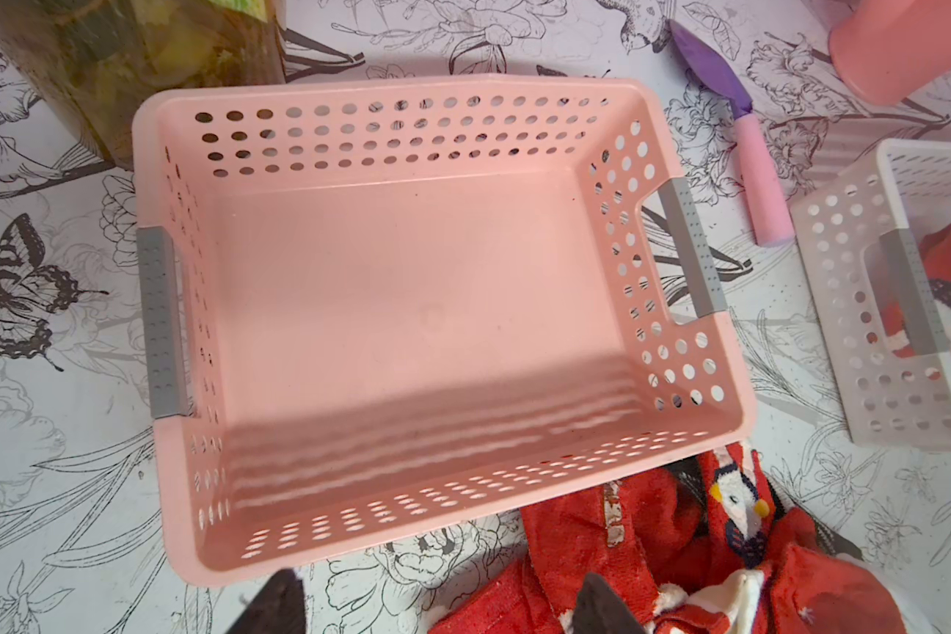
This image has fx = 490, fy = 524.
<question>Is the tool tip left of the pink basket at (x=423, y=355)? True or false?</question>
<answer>False.</answer>
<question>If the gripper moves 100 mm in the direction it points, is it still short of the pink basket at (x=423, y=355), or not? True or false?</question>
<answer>True.</answer>
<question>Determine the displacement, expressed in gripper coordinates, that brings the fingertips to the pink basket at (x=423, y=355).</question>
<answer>Left 11 mm, then down 72 mm, then forward 209 mm.</answer>
